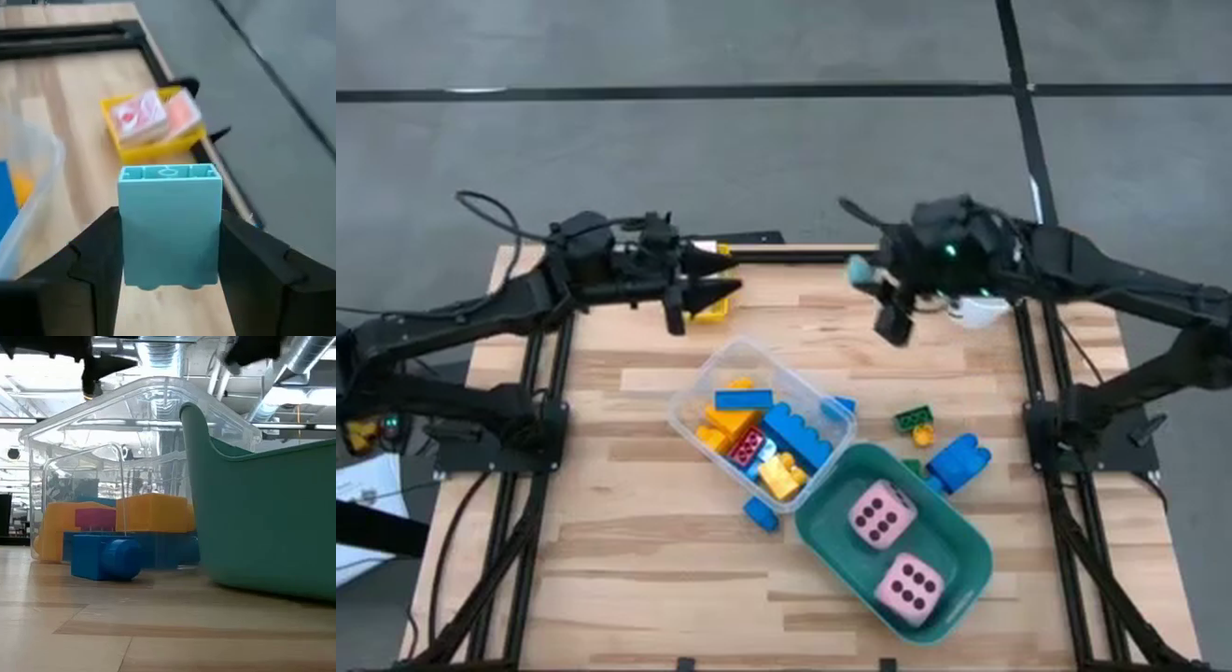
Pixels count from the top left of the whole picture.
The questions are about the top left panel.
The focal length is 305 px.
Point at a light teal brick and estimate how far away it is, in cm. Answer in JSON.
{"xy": [170, 222], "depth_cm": 9.5}
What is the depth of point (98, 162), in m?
0.51
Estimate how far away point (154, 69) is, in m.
0.64
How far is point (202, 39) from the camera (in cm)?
224.1
